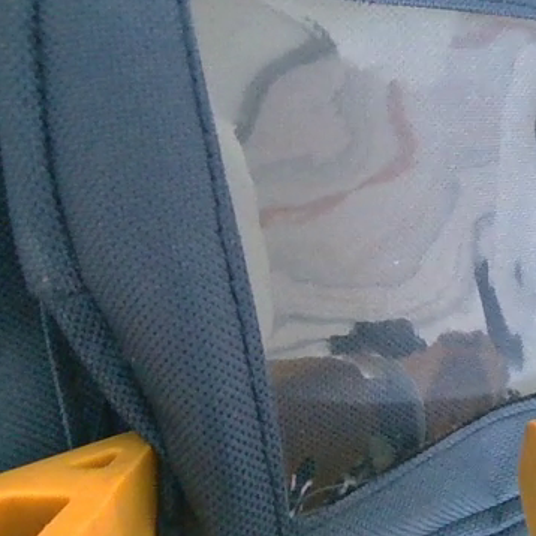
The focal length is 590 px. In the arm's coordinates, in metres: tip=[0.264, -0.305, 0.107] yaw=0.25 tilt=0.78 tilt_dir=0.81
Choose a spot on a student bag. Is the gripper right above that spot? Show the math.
Student bag: pixel (60, 183)
Where the gripper would land: (337, 448)
Error right in the image ≈ -0.039 m
Error up in the image ≈ 0.042 m
Image right, in the arm's axes = (cos(yaw), sin(yaw)) = (cos(0.25), sin(0.25)) = (0.969, 0.247)
Image up, in the arm's axes = (-sin(yaw), cos(yaw)) = (-0.247, 0.969)
Move = error right × image right + error up × image up = -0.039 × (0.969, 0.247) + 0.042 × (-0.247, 0.969) = (-0.048, 0.031) m
New position = tip + move = (0.264, -0.305) + (-0.048, 0.031) = (0.216, -0.274) m
Length of the move = √((-0.048)² + 0.031²) = 0.057 m
Lined up (within 0.02 m)? 0.057 ≥ 0.02, so no
